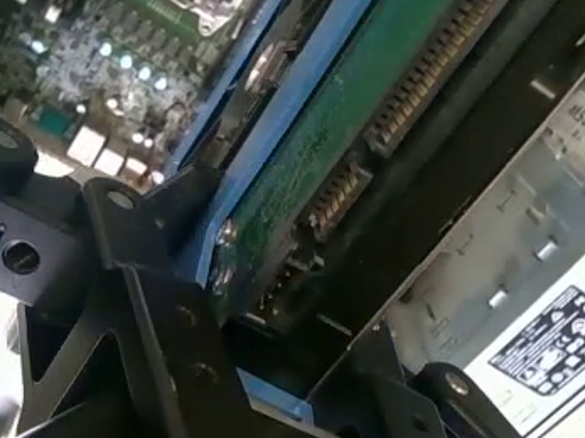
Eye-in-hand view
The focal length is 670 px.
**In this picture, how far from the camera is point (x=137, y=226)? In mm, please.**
111 mm

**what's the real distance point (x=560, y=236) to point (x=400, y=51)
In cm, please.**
30.4 cm

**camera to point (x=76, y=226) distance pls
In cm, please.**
10.7 cm

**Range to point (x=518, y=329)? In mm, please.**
378 mm

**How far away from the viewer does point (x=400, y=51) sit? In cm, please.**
10.7 cm

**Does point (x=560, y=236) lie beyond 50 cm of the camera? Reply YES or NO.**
NO

